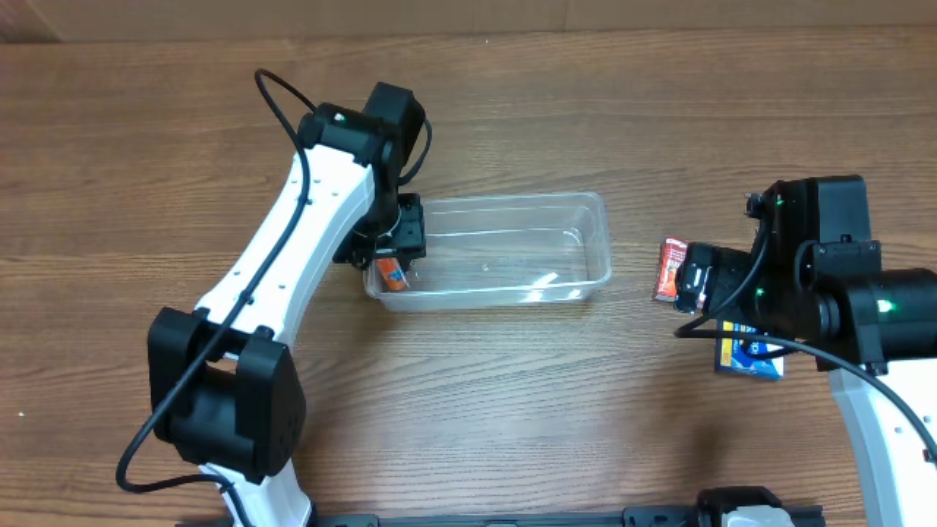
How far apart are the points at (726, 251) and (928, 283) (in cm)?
18.5
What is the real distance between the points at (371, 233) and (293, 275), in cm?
21.9
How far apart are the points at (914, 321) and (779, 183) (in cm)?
14.5
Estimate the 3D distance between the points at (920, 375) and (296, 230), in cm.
42.7
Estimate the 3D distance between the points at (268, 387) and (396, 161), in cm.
24.0
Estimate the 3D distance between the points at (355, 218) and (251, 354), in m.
0.162
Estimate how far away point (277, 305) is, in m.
0.459
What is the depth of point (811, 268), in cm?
48.7
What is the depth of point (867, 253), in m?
0.486
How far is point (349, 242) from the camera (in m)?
0.720
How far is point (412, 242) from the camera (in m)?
0.721
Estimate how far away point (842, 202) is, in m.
0.484
